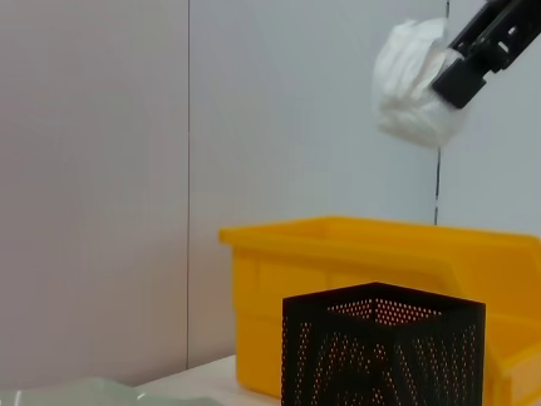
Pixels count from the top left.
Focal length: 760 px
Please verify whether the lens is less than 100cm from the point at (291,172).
yes
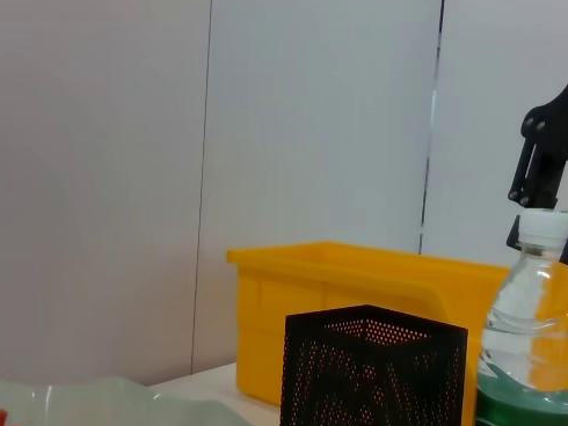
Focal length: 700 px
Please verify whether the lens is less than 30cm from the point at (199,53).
no
